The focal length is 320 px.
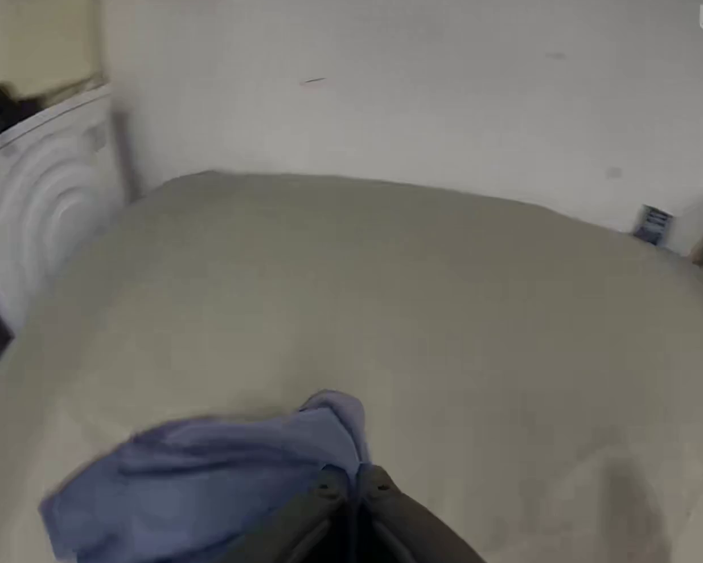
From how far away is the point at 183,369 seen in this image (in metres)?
0.358

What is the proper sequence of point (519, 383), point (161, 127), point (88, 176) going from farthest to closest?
point (161, 127)
point (88, 176)
point (519, 383)

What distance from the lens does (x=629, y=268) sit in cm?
69.3

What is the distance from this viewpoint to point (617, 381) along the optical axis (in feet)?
1.249

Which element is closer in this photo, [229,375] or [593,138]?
[229,375]

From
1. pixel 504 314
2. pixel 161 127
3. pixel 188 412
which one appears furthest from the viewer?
pixel 161 127

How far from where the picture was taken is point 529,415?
33.4cm

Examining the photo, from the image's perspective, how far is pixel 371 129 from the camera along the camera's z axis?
855 mm

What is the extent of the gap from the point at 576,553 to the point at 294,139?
1056 millimetres

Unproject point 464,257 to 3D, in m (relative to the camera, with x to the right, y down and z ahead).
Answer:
(0.218, -0.051, 0.602)

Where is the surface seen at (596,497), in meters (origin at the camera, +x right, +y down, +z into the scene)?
(0.293, 0.239, 0.246)

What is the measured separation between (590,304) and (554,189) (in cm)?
52.2

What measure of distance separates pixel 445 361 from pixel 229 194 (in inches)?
26.16

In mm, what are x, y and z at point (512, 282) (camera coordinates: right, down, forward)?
(295, -5, 552)

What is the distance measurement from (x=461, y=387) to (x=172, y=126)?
1060 millimetres

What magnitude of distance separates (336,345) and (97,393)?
0.326 m

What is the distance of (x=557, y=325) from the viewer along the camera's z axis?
1.537 feet

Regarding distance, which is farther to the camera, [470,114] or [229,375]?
[470,114]

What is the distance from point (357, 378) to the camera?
36.8cm

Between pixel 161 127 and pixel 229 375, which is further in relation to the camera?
pixel 161 127

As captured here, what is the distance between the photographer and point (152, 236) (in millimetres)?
604

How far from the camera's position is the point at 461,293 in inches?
20.09

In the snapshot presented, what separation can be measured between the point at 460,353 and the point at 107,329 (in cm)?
52.0
